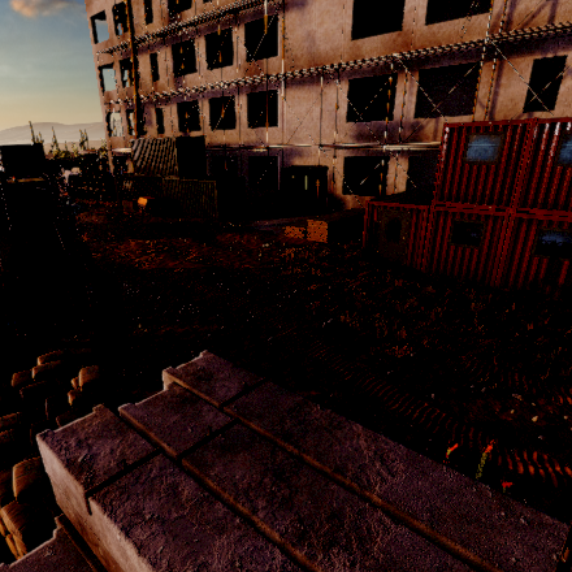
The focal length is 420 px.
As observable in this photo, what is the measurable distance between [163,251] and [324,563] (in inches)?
755

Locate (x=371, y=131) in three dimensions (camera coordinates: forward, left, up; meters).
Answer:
(22.85, -4.20, 7.84)

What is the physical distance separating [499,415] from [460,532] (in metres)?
6.83

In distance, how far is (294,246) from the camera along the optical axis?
68.6ft

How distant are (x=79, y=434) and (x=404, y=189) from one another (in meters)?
23.7

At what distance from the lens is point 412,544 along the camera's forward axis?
7.44 ft

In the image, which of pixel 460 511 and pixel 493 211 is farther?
pixel 493 211

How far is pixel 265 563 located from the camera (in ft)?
6.88

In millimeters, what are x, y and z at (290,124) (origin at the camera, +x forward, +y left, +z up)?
(27981, -85, 10320)

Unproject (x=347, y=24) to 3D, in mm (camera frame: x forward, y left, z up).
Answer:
(24150, -3096, 13952)

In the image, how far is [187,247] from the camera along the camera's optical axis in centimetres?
2080

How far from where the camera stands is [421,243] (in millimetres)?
15980

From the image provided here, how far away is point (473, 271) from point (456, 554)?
553 inches

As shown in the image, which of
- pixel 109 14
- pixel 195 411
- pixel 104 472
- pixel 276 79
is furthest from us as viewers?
pixel 109 14

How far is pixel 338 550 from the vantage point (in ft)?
7.21

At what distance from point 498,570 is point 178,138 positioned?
2906 centimetres

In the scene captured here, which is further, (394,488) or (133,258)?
(133,258)

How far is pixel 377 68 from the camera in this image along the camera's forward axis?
23724 millimetres

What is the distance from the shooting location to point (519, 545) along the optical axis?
2.31 meters

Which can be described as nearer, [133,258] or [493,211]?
[493,211]

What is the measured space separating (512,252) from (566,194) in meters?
2.09

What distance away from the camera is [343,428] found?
125 inches

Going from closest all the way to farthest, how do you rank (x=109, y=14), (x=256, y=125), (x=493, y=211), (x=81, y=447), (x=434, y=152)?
(x=81, y=447) < (x=493, y=211) < (x=434, y=152) < (x=256, y=125) < (x=109, y=14)
